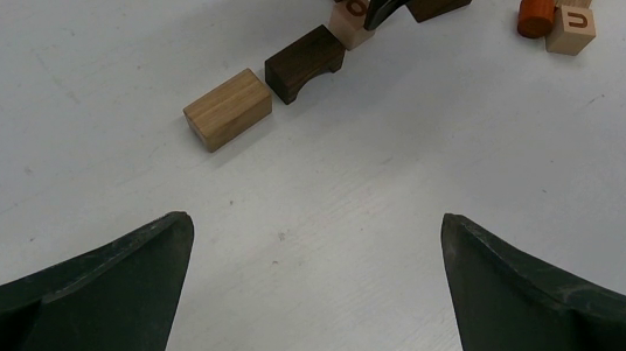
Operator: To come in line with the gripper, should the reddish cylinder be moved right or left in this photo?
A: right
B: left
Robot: B
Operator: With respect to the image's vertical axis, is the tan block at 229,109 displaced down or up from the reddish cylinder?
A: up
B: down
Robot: B
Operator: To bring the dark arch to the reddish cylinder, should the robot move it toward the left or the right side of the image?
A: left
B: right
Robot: B
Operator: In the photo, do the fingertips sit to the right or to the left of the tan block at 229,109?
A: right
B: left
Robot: A
